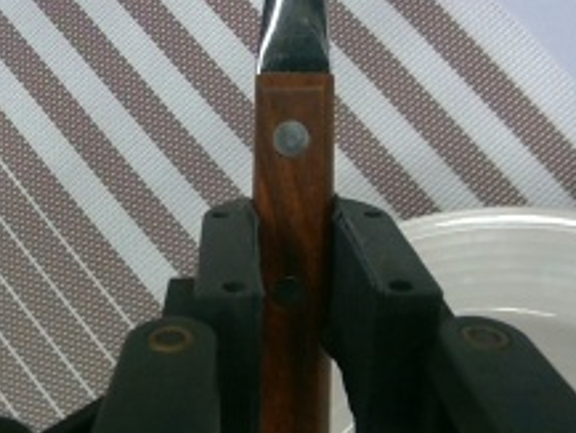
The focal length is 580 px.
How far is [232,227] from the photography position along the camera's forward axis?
0.294 ft

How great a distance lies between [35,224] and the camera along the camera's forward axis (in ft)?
0.660

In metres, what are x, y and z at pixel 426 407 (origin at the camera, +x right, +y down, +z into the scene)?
(0.018, 0.025, 0.076)

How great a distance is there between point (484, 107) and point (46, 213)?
15.8 cm

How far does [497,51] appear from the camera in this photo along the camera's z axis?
204mm

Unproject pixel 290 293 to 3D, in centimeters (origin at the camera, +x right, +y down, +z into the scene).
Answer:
(0.0, 1.2, 9.4)

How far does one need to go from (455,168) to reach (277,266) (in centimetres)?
12.4

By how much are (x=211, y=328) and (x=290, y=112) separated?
0.036 meters

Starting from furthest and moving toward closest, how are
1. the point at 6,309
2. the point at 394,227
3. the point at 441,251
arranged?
the point at 6,309 > the point at 441,251 > the point at 394,227

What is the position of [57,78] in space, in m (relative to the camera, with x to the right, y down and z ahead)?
(-0.085, -0.051, 0.206)

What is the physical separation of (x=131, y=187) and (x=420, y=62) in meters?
0.111

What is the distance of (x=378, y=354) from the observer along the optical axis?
0.075 m

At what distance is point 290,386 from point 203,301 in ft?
0.101

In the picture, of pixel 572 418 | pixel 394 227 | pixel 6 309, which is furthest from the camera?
pixel 6 309

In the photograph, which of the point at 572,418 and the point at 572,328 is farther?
the point at 572,328

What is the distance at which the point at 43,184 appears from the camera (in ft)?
0.664

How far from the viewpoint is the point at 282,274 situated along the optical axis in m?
0.094

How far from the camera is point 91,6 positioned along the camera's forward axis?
207mm

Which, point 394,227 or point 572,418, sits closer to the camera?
point 572,418

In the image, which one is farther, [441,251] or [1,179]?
[1,179]

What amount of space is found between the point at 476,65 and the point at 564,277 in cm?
8.0

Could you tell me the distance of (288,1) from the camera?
9.1 cm

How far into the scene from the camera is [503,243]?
16.4 cm
